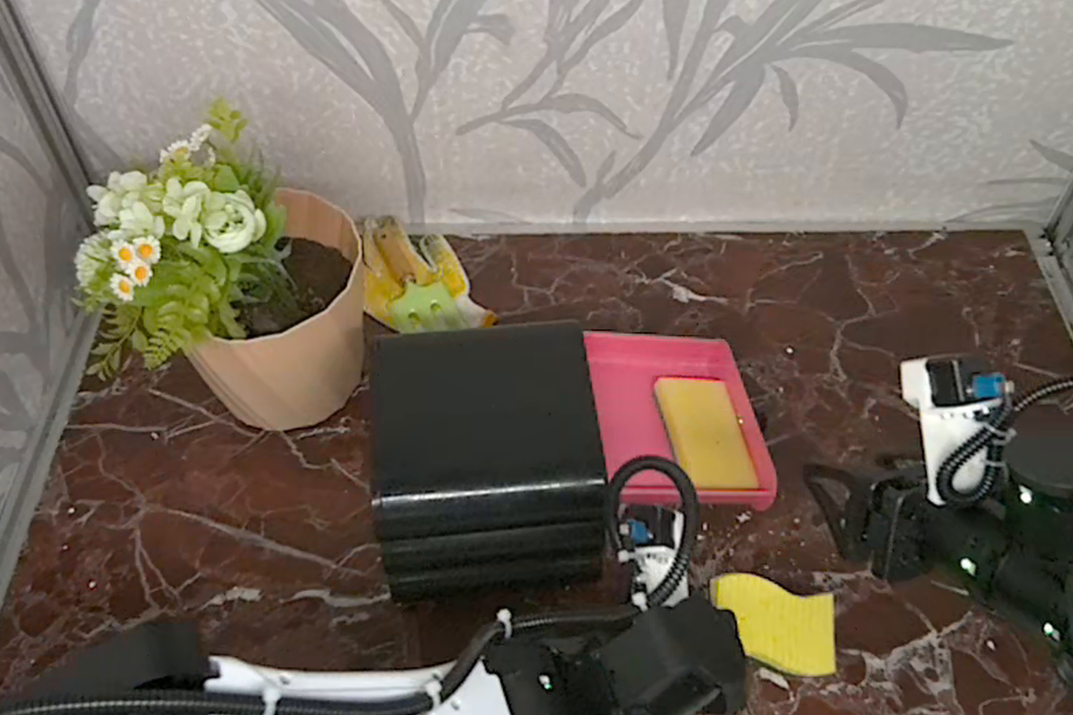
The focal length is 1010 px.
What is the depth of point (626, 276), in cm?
118.9
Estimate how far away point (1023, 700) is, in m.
0.873
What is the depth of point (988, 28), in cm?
106.6
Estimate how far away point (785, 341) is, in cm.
112.4
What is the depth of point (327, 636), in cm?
91.0
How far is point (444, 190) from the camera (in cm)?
123.4
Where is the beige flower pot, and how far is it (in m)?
(289, 372), 0.943 m
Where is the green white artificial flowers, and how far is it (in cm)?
(174, 248), 81.3 cm
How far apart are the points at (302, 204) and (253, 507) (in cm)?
30.8
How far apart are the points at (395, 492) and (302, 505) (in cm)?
24.0
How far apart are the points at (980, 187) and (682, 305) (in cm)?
40.6
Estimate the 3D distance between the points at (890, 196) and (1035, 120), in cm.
17.8
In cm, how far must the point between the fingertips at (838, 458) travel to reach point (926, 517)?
10.2
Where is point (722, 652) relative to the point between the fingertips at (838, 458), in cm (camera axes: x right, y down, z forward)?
-10.7, 9.7, -13.0
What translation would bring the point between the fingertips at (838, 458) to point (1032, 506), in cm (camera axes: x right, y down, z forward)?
4.6, -0.1, -19.1
